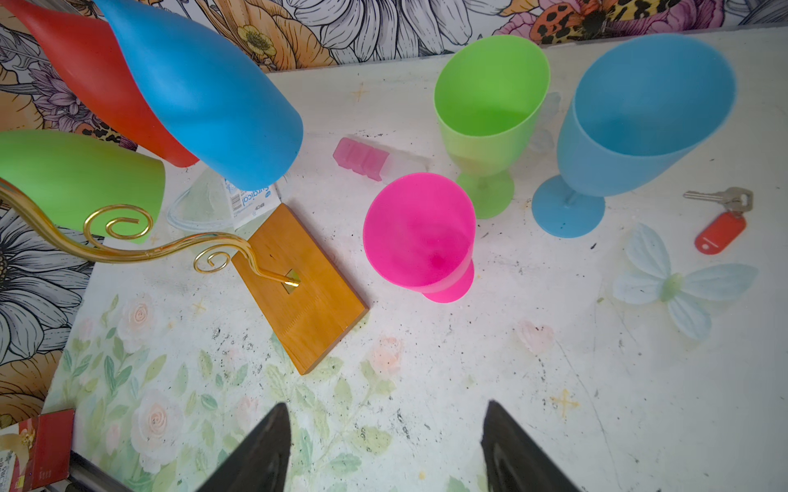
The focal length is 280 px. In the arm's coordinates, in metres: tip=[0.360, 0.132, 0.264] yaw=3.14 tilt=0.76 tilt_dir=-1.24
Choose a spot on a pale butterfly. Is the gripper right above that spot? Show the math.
Pale butterfly: pixel (644, 291)
Where the gripper would land: (451, 356)
Offset right in the image ≈ 0.200 m
Offset up in the image ≈ 0.066 m
Image right, in the arm's axes = (cos(yaw), sin(yaw)) = (cos(3.14), sin(3.14)) = (-1.000, 0.002)
Image up, in the arm's axes = (-sin(yaw), cos(yaw)) = (-0.002, -1.000)
Move = offset right × image right + offset up × image up = 0.200 × (-1.000, 0.002) + 0.066 × (-0.002, -1.000) = (-0.200, -0.066) m
Goal = tip + move = (0.360, 0.132) + (-0.200, -0.066) = (0.160, 0.066) m
Distance to move = √((-0.200)² + (-0.066)²) = 0.211 m
Lined up (within 0.02 m)? 0.211 ≥ 0.02, so no
